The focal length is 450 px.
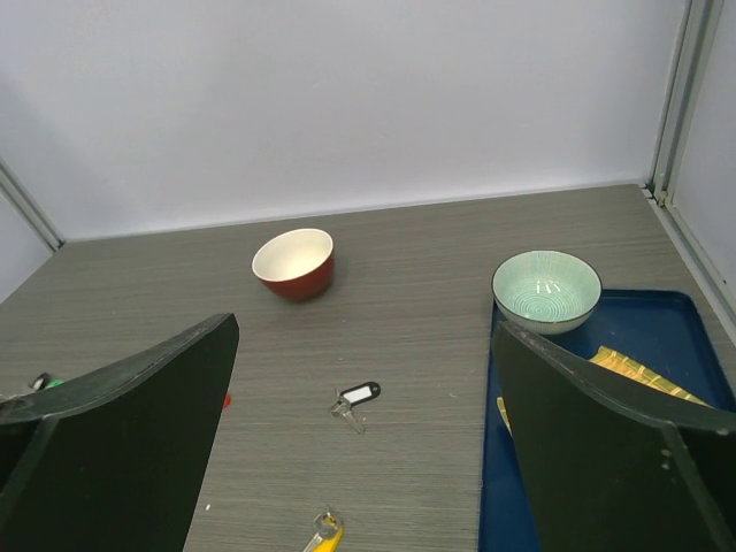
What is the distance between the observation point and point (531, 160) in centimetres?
72.3

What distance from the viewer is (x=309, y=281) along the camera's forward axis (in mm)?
592

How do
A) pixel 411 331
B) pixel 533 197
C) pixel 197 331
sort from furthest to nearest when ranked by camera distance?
pixel 533 197 → pixel 411 331 → pixel 197 331

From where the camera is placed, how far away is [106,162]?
841mm

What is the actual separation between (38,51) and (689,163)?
1.006m

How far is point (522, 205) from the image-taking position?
0.704m

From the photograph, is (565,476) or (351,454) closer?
(565,476)

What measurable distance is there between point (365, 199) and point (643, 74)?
18.02 inches

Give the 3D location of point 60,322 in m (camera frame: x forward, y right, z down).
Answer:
(0.722, -0.501, 0.076)

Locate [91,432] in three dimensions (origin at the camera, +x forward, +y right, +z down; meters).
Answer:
(0.074, -0.046, 0.026)

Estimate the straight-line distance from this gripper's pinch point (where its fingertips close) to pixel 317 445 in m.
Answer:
0.350

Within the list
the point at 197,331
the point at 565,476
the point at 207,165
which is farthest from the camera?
the point at 207,165

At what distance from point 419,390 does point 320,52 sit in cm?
50.3

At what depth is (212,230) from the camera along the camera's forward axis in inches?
33.43

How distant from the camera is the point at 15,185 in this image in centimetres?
89.8

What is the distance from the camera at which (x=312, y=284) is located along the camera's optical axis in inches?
23.60

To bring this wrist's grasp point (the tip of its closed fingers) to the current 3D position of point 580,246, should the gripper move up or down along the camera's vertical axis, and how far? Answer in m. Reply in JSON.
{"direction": "up", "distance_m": 0.057}

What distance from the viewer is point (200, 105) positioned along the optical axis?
74.1 centimetres

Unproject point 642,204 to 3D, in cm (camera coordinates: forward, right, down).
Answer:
(64.7, 39.5, -10.4)

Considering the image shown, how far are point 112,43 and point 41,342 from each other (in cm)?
47.8

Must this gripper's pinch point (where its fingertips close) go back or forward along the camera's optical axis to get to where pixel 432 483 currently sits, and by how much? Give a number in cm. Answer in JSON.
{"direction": "forward", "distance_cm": 25.6}

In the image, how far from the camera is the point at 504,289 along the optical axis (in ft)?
1.660

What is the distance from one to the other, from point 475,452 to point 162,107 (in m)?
0.715

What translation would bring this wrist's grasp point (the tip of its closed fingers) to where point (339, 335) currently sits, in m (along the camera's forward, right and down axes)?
(0.422, -0.035, 0.057)

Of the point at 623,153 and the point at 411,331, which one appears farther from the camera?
the point at 623,153

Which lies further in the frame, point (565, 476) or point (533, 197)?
point (533, 197)

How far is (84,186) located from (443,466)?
86.4cm
